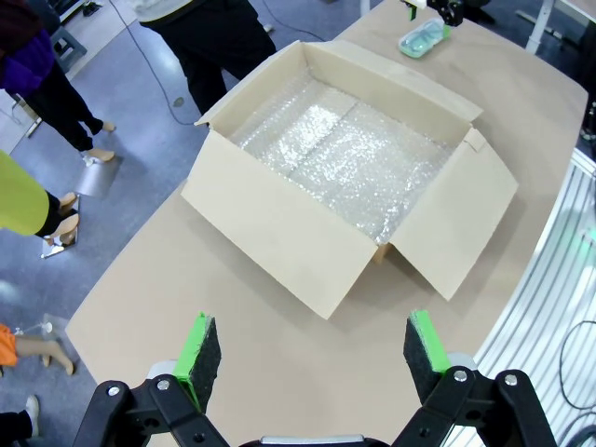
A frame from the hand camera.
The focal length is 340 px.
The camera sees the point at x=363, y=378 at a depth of 46cm.
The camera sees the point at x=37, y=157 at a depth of 215cm.
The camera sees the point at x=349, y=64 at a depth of 57cm.
